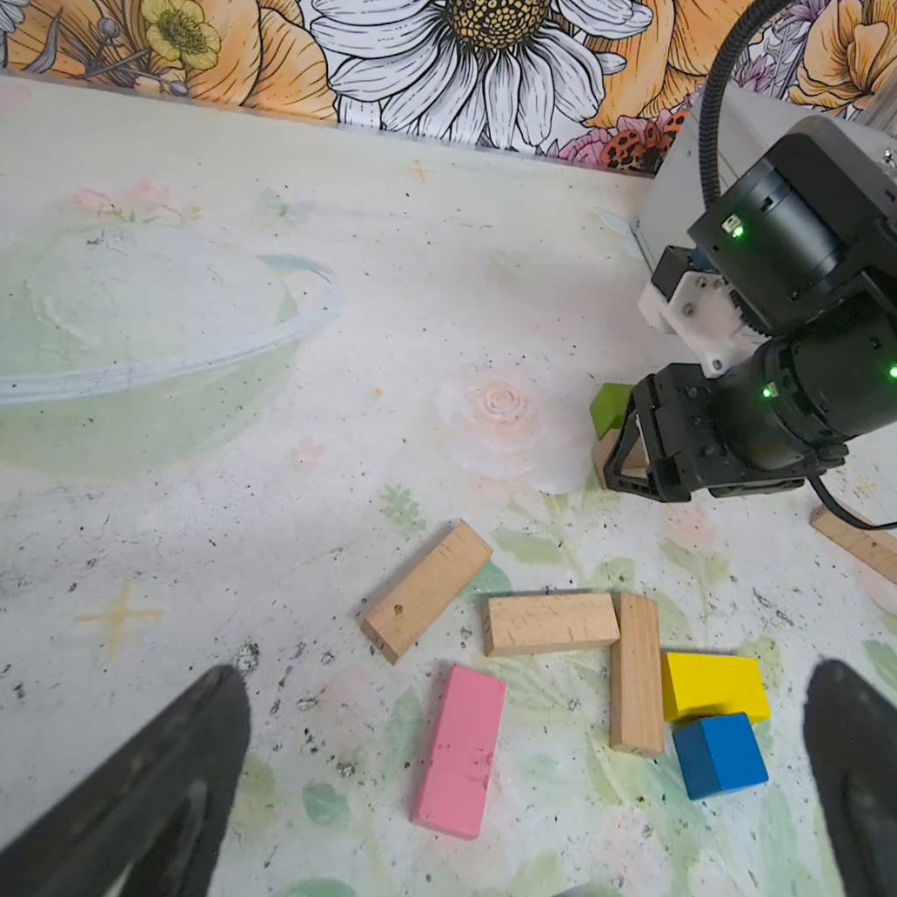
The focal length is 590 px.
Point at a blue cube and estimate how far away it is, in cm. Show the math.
Position in the image: (722, 764)
Edges: (680, 764), (758, 745)
Apparent size = √((758 - 680)² + (764 - 745)²) = 80 px
Actual size ≈ 4.0 cm
Distance = focal length · actual size / apparent size = 590 · 4.0 / 80 = 29.5 cm
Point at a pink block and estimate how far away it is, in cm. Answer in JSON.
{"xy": [450, 807], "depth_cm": 25.3}
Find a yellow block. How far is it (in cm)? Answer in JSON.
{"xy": [711, 684], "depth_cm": 32.8}
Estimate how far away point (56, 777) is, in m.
0.23
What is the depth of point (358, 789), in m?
0.26
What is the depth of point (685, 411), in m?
0.31
